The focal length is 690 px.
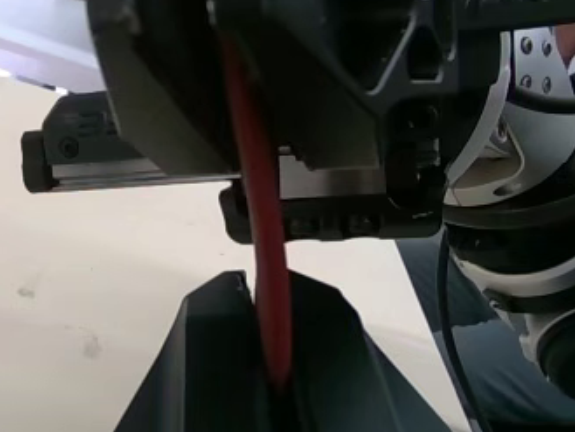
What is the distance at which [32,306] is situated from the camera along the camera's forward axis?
13.16 inches

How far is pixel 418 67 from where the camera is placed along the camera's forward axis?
7.6cm

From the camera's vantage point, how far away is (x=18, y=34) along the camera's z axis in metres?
0.988

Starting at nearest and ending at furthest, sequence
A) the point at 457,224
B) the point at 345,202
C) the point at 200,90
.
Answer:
the point at 200,90 < the point at 345,202 < the point at 457,224

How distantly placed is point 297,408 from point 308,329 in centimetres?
1.0

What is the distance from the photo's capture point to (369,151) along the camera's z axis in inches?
2.89

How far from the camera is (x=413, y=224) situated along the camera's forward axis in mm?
124

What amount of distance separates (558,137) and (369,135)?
187 mm

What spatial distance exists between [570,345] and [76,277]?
0.817 feet

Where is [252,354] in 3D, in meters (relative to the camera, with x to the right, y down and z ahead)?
(-0.004, 0.014, 0.070)

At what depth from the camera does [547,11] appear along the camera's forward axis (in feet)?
0.346

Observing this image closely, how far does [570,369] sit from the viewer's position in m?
0.306

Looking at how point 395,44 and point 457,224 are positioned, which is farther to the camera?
point 457,224

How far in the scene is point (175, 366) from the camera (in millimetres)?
68

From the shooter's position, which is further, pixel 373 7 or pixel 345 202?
pixel 345 202

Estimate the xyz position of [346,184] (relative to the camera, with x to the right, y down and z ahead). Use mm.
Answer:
(10, -6, 124)

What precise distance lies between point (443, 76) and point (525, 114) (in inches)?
6.30

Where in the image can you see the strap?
(264, 207)
